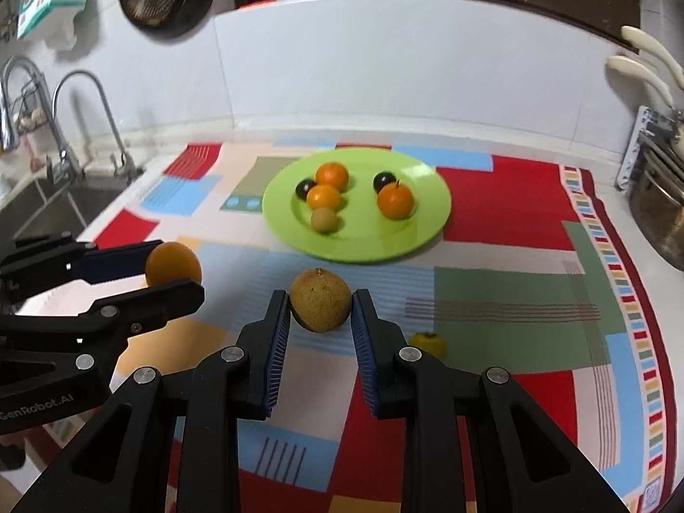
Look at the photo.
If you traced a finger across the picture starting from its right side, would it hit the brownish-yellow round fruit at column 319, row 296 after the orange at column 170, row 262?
no
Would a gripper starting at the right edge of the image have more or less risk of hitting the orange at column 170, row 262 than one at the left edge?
less
